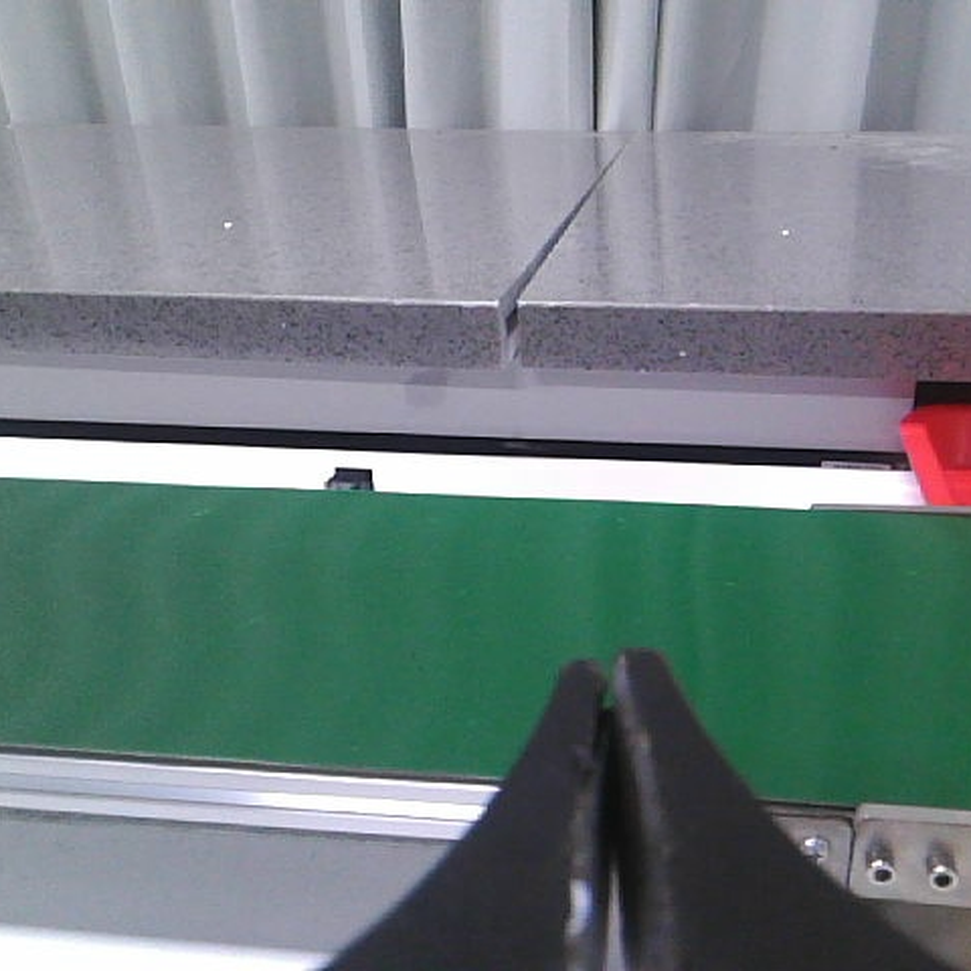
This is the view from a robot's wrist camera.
### Which sideways direction is toward the green conveyor belt at pixel x=466, y=620 for the gripper, left or right?
left

### Does forward motion of 300 mm put the gripper's fingertips on the far side of the point level with the green conveyor belt at pixel x=466, y=620?
yep

